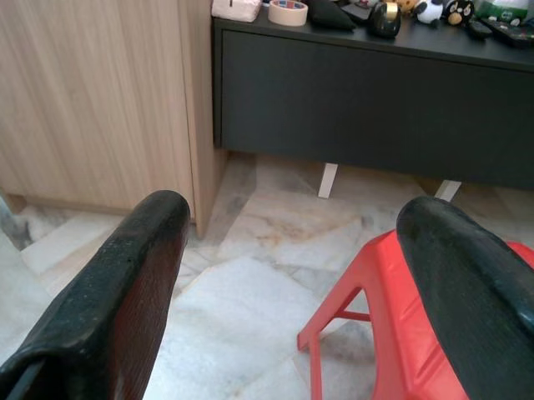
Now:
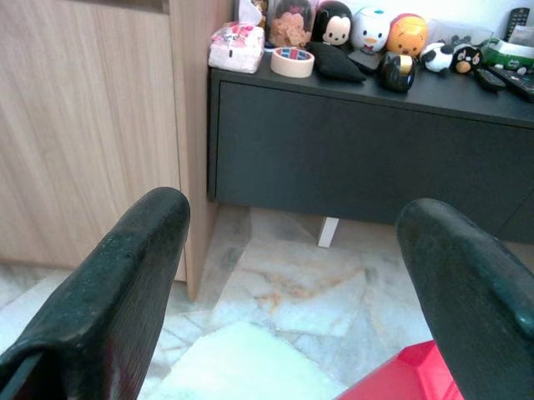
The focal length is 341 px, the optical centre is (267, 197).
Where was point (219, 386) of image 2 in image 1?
[225, 305]
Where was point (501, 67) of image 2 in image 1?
[495, 19]
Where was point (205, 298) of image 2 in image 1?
[213, 237]
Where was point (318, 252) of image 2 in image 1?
[318, 202]
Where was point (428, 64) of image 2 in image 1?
[420, 16]
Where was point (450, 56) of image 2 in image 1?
[440, 6]
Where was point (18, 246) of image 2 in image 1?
[50, 184]
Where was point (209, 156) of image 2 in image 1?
[214, 103]
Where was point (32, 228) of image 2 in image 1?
[61, 167]
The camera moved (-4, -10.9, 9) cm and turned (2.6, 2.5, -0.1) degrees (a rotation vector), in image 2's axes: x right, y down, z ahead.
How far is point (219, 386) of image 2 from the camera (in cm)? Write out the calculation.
Match in image 1: (225, 305)
Lens distortion: small
Without the rotation = (225, 305) rotated by (-2.6, -2.5, 0.1) degrees = (209, 323)
Shift in y = 323 - 386 = -63 px
Pixels from centre = 323 - 197 = 126 px
Depth = (focal length * move down - pixels from centre * move ahead) / shift = (341 * (-10.9) - 126 * 9) / (-63) = (-3716.9 - 1134) / (-63) = -4850.9 / (-63) = 77.0 cm
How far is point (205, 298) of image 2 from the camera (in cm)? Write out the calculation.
Match in image 1: (213, 237)
Lens distortion: small
Without the rotation = (213, 237) rotated by (-2.6, -2.5, 0.1) degrees = (197, 253)
Shift in y = 253 - 298 = -45 px
Pixels from centre = 253 - 197 = 56 px
Depth = (focal length * move down - pixels from centre * move ahead) / shift = (341 * (-10.9) - 56 * 9) / (-45) = (-3716.9 - 504) / (-45) = -4220.9 / (-45) = 93.8 cm
